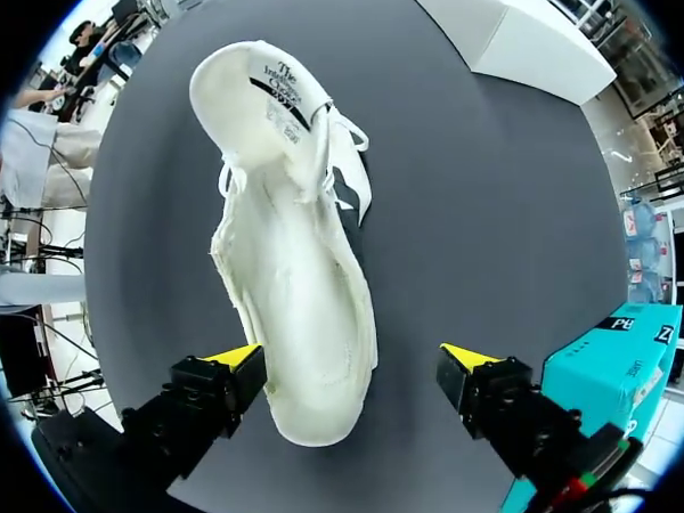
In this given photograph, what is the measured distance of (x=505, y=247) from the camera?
211 millimetres

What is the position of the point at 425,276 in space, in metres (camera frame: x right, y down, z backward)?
(0.077, 0.018, -0.212)

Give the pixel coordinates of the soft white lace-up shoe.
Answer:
(295, 267)

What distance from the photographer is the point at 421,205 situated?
21.7cm

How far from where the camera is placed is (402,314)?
21.0cm

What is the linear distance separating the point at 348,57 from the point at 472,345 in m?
0.38

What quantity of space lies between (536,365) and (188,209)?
45.0 centimetres

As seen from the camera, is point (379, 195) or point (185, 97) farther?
point (185, 97)

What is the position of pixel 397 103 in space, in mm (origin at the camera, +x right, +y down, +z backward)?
(61, -175, -227)

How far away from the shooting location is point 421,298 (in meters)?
0.21

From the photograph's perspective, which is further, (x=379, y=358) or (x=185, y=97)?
(x=185, y=97)

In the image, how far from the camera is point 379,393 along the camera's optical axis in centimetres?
20.5

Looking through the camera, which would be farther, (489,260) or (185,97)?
(185,97)

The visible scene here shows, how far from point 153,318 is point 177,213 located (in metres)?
0.13

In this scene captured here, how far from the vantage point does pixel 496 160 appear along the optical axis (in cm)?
21.9

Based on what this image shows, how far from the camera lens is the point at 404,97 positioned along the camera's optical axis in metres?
0.23

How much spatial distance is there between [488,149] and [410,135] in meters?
0.10

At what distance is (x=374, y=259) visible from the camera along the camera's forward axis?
21.5 cm
